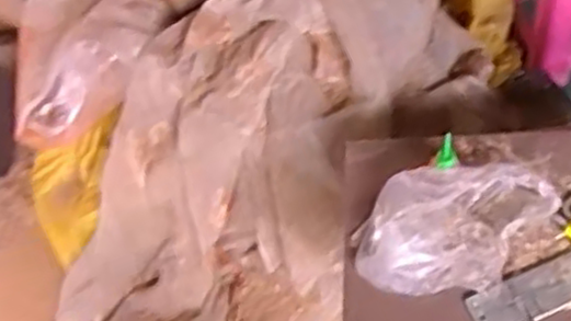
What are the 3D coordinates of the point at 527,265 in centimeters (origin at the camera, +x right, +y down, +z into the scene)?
(31.7, 13.8, 99.2)

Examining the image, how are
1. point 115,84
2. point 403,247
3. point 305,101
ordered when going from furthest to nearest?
point 115,84
point 305,101
point 403,247

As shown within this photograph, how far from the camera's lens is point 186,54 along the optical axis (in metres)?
1.396

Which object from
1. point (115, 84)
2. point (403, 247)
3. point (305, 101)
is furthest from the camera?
point (115, 84)

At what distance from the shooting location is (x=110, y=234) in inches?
56.84

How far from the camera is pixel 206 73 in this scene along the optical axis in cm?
140.3

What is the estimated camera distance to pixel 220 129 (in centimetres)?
136.2

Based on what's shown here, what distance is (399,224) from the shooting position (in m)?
0.996

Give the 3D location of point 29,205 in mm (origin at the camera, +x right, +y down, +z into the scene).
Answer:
(-523, 87, 1677)

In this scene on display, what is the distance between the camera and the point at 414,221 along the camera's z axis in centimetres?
99.6

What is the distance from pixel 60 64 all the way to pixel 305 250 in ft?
1.866

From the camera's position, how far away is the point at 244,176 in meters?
1.395

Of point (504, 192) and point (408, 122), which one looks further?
point (408, 122)

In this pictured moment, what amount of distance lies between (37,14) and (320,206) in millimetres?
747

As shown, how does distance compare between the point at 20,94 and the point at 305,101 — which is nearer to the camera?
the point at 305,101

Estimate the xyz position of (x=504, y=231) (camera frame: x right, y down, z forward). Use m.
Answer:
(0.288, 0.094, 0.994)

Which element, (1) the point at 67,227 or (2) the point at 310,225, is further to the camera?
(1) the point at 67,227

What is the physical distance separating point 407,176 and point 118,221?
0.616 meters

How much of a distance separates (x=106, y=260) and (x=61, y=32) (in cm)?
42.8

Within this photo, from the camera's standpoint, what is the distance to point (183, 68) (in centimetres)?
140.0

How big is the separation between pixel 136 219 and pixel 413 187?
598mm

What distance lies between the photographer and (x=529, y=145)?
1.080 m

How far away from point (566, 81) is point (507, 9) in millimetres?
217
